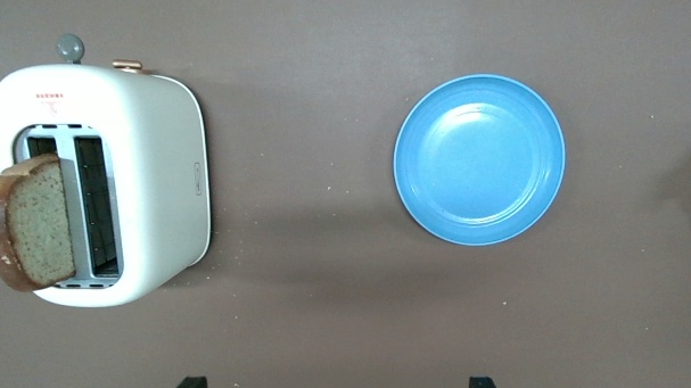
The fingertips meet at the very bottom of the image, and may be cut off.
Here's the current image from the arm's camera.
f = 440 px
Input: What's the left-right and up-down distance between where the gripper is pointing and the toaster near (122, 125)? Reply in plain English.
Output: 20.3 cm to the left and 12.4 cm up, then it's aligned.
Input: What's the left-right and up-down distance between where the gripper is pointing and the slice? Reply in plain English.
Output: 26.3 cm to the left and 1.7 cm up, then it's aligned.
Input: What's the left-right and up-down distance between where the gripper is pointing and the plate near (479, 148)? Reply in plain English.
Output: 14.3 cm to the right and 11.4 cm up, then it's aligned.
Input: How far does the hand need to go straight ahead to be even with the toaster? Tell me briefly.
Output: Close to 22.6 cm.
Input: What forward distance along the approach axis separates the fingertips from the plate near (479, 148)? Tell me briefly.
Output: Looks like 37.2 cm.
